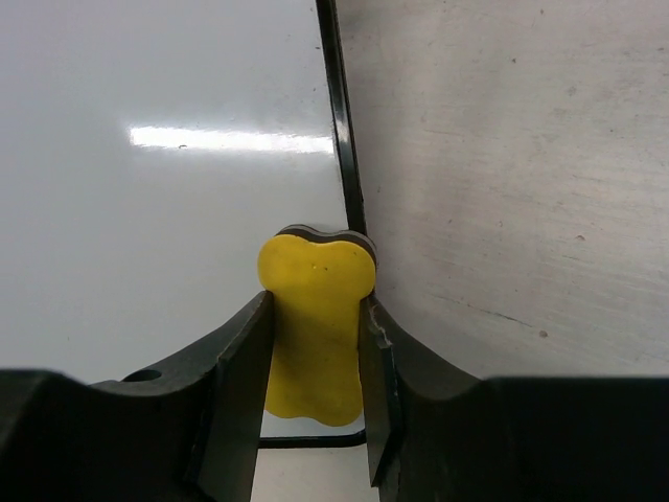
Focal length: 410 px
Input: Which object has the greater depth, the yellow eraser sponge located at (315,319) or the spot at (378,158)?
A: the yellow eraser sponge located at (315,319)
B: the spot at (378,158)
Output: B: the spot at (378,158)
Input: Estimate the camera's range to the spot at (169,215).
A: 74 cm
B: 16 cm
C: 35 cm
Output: B: 16 cm
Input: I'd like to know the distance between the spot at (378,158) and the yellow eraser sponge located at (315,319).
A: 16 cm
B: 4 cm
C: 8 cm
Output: C: 8 cm
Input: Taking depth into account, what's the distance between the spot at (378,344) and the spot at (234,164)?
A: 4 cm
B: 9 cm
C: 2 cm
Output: B: 9 cm
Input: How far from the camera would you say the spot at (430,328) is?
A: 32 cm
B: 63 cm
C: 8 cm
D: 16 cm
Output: D: 16 cm
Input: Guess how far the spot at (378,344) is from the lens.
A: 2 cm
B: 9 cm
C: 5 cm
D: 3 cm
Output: B: 9 cm
